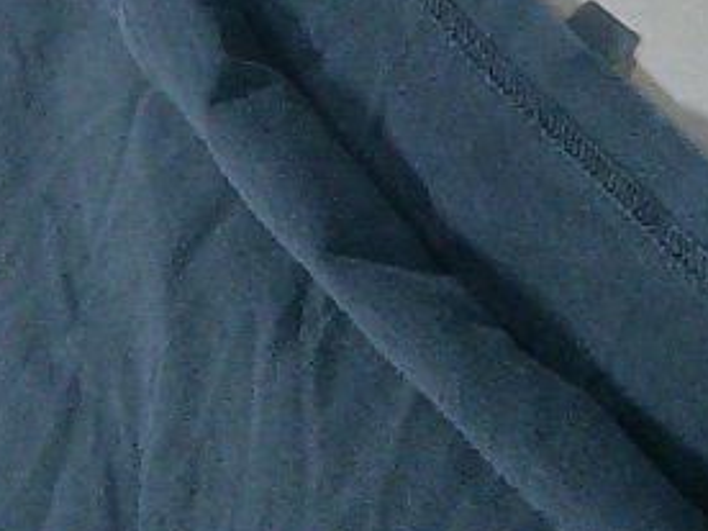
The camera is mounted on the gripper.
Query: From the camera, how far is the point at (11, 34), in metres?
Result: 0.40 m
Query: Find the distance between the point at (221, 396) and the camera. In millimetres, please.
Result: 326 mm
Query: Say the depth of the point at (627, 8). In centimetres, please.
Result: 25 cm
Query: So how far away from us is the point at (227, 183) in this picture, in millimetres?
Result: 329 mm
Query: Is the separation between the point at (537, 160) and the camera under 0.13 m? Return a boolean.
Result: false
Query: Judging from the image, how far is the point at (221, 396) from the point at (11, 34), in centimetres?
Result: 16 cm
